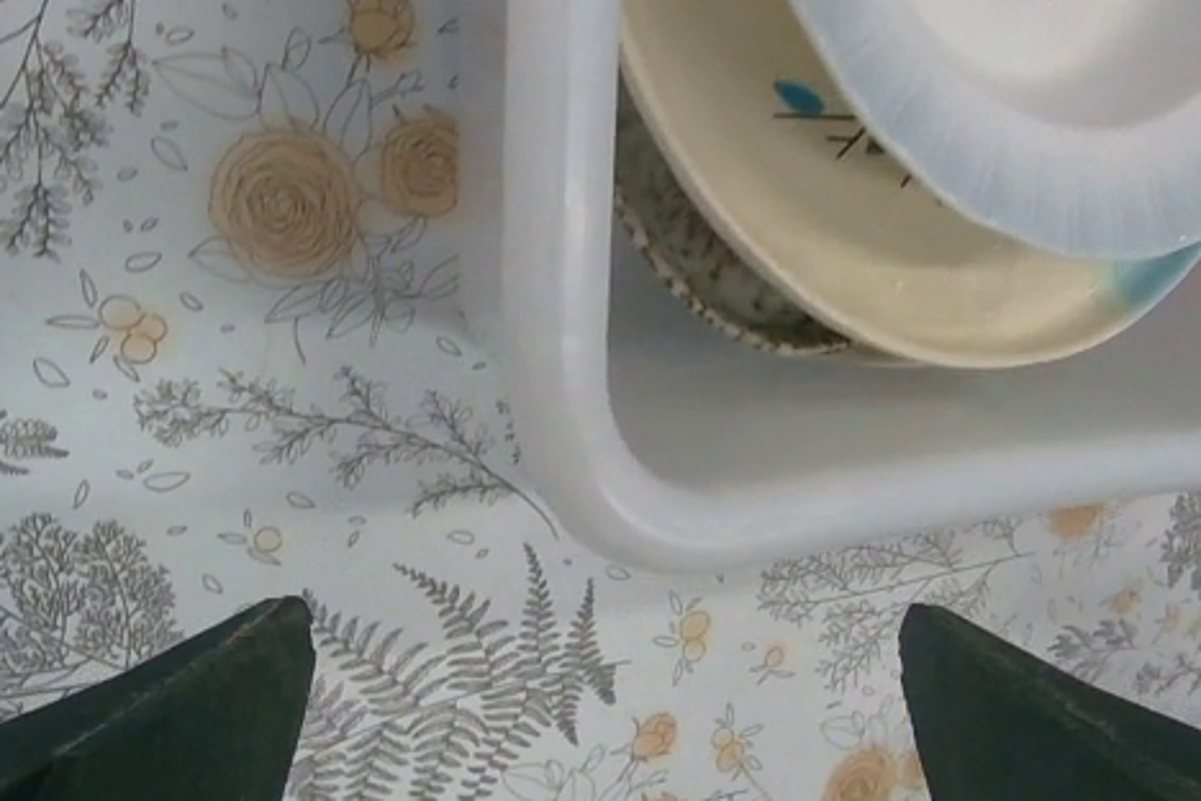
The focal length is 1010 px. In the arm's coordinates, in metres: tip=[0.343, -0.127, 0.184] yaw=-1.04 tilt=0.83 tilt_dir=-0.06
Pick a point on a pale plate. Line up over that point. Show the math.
Pale plate: at (1104, 60)
Spot straight below the gripper: (311, 463)
Error right in the picture ~ 0.157 m
Error up in the picture ~ 0.102 m
Picture right, in the arm's axes = (cos(yaw), sin(yaw)) = (cos(-1.04), sin(-1.04)) = (0.506, -0.862)
Picture up, in the arm's axes = (-sin(yaw), cos(yaw)) = (0.862, 0.506)
Move = error right * picture right + error up * picture up = 0.157 * (0.506, -0.862) + 0.102 * (0.862, 0.506) = (0.167, -0.084) m
New position = tip + move = (0.343, -0.127) + (0.167, -0.084) = (0.510, -0.211) m
Distance to move = sqrt(0.167**2 + (-0.084)**2) = 0.187 m
Lined up already (within 0.02 m)? 0.187 >= 0.02, so no
